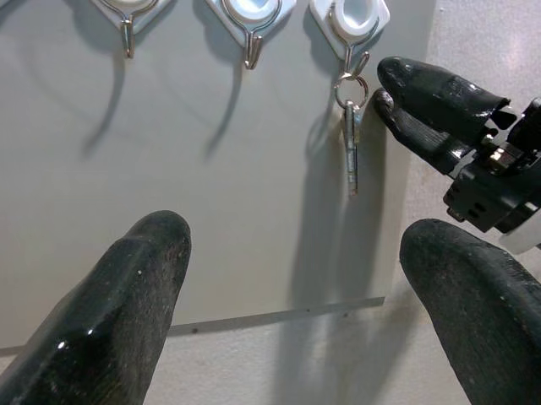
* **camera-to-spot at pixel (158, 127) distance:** 19.3 cm
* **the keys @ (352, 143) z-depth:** 22.8 cm
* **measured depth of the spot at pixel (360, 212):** 25.0 cm
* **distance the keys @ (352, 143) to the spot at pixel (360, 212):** 5.2 cm
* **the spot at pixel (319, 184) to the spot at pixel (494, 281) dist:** 17.0 cm
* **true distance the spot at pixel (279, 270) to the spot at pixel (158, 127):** 12.5 cm
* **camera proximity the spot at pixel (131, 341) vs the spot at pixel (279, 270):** the spot at pixel (131, 341)
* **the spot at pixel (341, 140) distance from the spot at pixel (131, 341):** 19.2 cm
